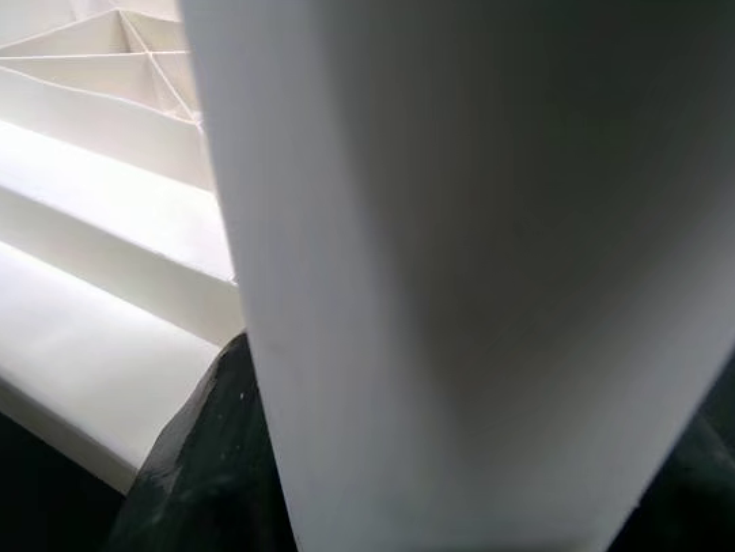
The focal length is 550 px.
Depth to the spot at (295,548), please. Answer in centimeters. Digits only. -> 6.4
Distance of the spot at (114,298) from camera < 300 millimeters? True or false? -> true
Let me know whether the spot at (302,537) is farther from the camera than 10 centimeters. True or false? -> false
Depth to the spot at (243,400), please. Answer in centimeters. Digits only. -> 6.4
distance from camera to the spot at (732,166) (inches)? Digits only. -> 1.8
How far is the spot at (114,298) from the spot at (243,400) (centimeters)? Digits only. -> 10.6
